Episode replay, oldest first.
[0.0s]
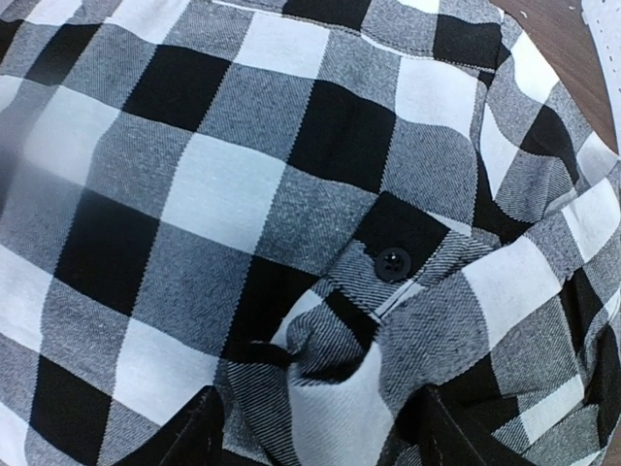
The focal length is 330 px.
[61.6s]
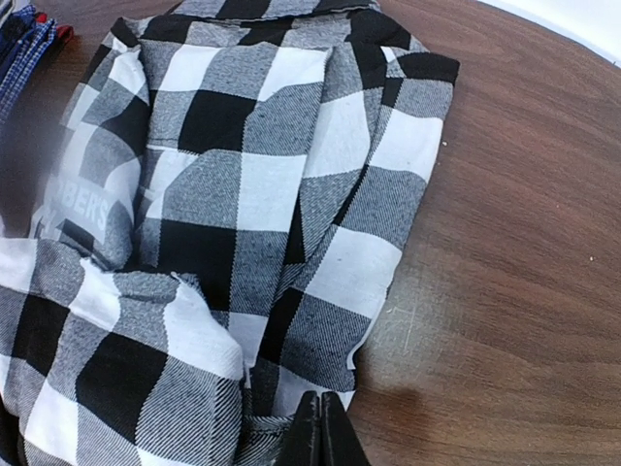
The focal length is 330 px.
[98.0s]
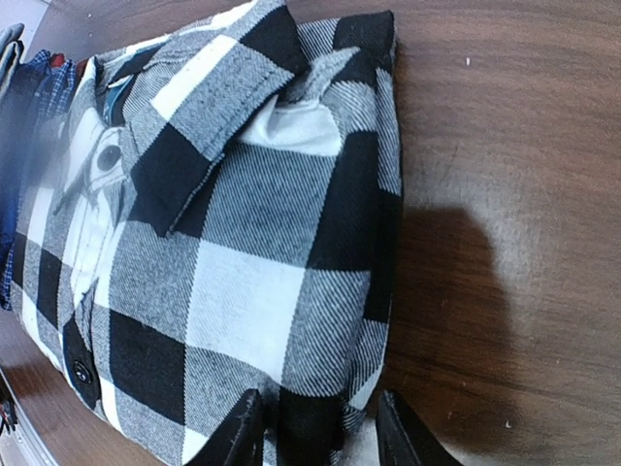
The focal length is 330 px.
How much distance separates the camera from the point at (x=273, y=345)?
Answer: 8.8 centimeters
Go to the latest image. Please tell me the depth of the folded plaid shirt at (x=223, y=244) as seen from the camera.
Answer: 9.8 centimeters
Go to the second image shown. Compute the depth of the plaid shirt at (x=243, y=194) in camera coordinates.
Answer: 15.9 centimeters
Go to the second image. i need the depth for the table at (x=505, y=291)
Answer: 14.5 centimeters
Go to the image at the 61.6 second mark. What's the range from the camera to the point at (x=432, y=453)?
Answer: 13.1 centimeters
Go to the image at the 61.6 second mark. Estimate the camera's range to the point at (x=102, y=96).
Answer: 17.6 centimeters
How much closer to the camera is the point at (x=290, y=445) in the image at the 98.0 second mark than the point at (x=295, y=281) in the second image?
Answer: 6.2 centimeters
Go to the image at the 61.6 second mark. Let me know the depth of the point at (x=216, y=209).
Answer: 15.8 centimeters
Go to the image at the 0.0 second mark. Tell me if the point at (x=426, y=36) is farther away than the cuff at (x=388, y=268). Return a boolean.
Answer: True
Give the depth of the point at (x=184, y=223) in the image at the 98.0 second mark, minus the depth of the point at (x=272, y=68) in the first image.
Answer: -2.9 centimeters
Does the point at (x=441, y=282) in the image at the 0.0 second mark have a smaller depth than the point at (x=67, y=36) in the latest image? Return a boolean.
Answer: True
